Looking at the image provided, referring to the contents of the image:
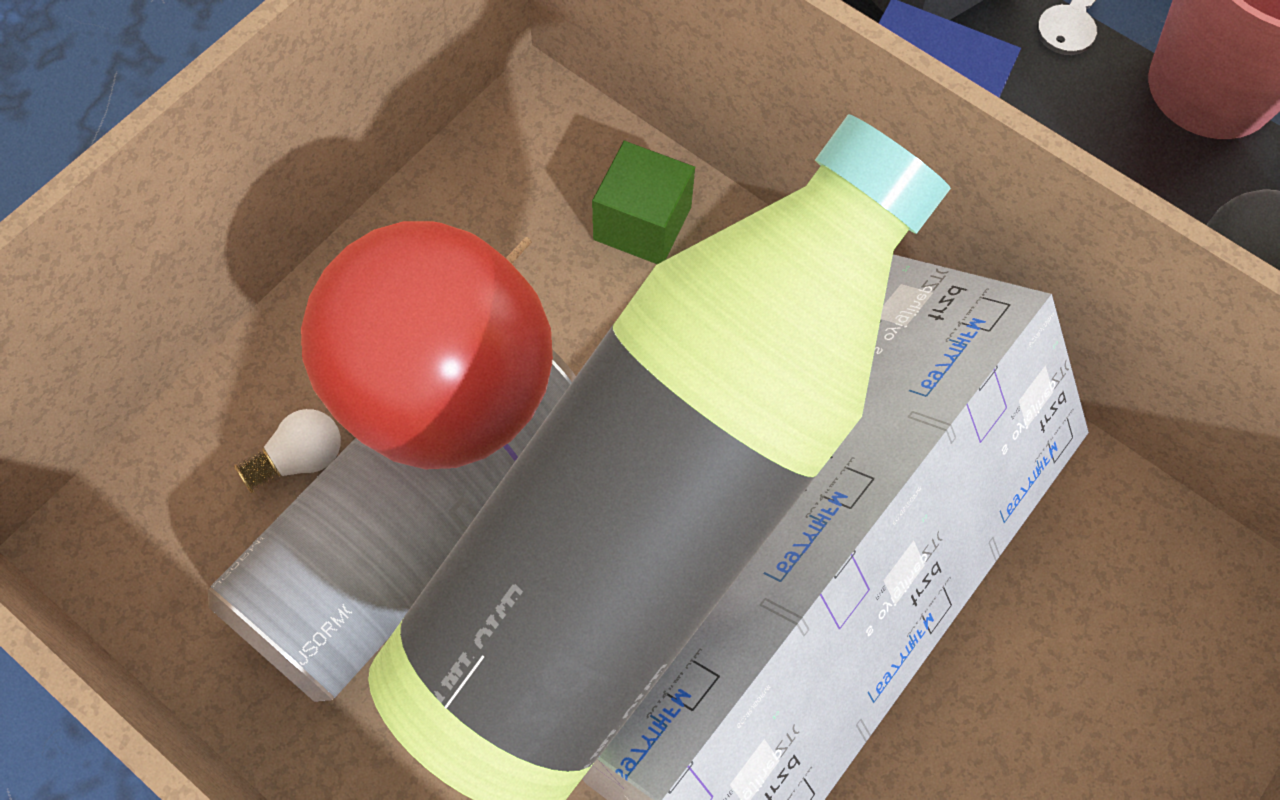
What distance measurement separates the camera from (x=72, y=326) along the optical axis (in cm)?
41.0

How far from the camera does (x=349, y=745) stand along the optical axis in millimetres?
424

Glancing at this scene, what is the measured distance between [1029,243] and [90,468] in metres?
0.337

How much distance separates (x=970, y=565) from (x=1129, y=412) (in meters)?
0.099

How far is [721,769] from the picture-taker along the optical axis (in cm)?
34.2

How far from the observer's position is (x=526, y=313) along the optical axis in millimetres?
366

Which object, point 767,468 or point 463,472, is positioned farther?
point 463,472

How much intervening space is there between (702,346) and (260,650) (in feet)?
0.605

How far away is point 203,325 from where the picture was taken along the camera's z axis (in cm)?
47.0

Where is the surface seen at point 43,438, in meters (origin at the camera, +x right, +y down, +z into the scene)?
(-0.201, 0.013, 0.433)

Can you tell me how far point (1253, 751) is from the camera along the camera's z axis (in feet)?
1.404

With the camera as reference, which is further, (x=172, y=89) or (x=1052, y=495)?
(x=1052, y=495)

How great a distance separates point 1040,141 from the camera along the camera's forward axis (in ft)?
1.263

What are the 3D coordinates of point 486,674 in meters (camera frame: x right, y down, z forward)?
(-0.036, 0.065, 0.304)

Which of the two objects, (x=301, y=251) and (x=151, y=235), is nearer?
(x=151, y=235)

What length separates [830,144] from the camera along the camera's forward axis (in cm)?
30.3

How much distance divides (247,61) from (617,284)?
0.160 meters
